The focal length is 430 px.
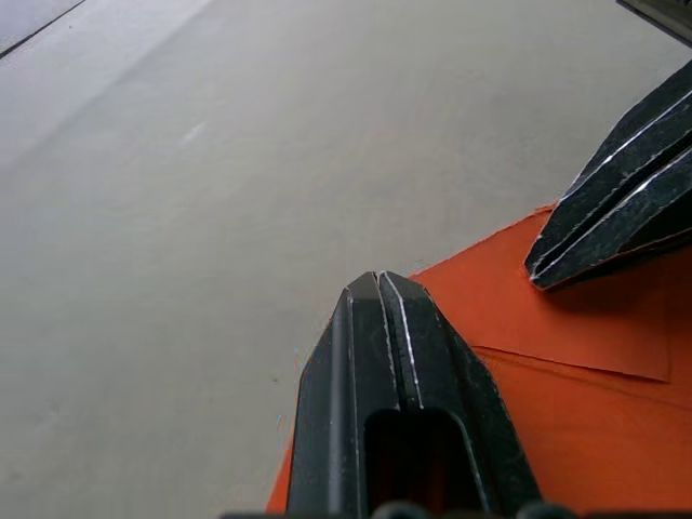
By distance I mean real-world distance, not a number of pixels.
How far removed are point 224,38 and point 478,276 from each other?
5.48 inches

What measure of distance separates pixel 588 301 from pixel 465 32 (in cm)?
11.7

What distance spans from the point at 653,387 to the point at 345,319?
0.228 ft

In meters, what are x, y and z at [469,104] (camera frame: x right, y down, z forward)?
(0.041, -0.051, 0.141)

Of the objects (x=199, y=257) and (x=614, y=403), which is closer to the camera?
(x=614, y=403)

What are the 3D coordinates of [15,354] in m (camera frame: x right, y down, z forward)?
(-0.077, 0.023, 0.098)

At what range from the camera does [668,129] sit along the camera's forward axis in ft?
0.29

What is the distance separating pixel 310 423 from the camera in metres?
0.06

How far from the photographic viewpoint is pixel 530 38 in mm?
160

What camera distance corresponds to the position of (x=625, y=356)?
94 millimetres

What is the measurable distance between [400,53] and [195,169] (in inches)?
3.45

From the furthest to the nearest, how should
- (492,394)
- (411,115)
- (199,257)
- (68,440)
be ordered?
(411,115) > (199,257) > (68,440) > (492,394)

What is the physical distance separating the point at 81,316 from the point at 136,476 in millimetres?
42

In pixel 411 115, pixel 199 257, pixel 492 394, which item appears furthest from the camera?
pixel 411 115

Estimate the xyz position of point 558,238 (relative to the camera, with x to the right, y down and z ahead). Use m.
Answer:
(0.049, -0.004, 0.099)

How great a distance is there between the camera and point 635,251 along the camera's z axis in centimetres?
8.9

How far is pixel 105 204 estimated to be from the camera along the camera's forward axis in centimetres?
12.3

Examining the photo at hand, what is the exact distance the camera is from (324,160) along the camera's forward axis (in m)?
0.13

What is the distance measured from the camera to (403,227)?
4.52 inches

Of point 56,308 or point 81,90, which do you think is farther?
point 81,90

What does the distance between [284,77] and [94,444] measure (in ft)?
0.42

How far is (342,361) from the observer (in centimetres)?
6.5

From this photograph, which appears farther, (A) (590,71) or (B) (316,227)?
(A) (590,71)
